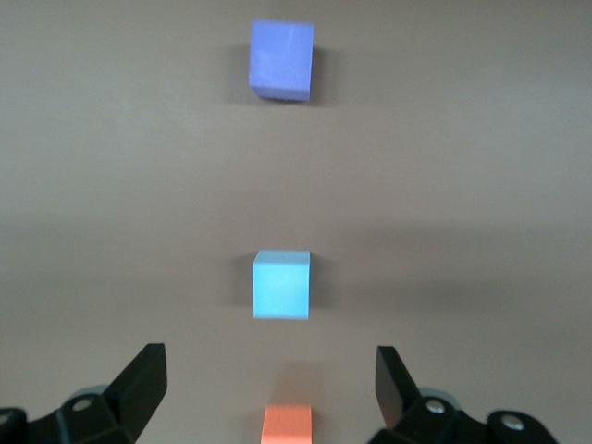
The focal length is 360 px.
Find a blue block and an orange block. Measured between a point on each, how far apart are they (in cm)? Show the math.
Blue block: pixel (280, 71), depth ~ 34.6 cm
Orange block: pixel (287, 423), depth ~ 44.6 cm
Difference across the image ~ 39.8 cm
Depth difference = 44.6 - 34.6 = 10.0 cm
Straight-line distance = sqrt(difference across the image**2 + depth difference**2) = sqrt(39.8**2 + 10.0**2) = 41.0 cm
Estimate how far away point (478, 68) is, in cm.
39.7
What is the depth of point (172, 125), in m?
0.410
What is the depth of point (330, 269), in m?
0.440
